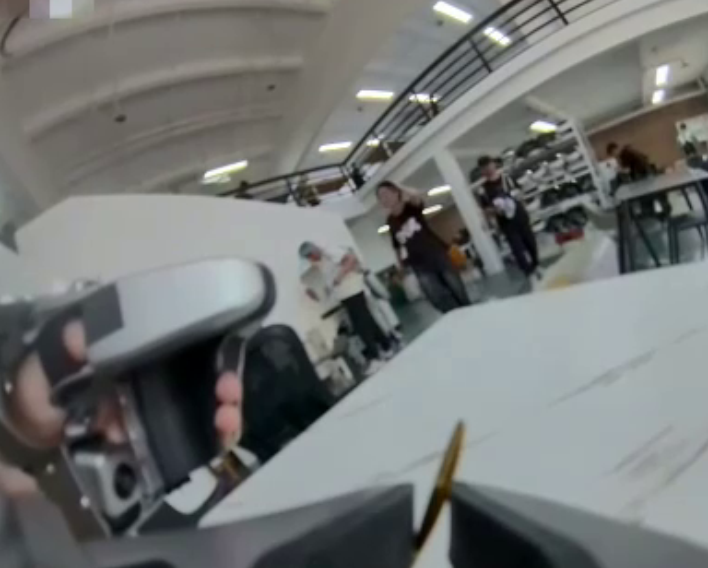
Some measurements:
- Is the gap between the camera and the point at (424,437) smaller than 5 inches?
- no
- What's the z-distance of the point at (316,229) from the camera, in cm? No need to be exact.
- Estimated at 414 centimetres.
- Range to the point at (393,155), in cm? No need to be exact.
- The point at (393,155) sits about 508 centimetres away.
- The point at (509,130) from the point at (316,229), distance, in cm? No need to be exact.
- 387 centimetres
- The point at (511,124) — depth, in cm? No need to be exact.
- Roughly 417 centimetres.
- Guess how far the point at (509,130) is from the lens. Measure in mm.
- Around 4440 millimetres.
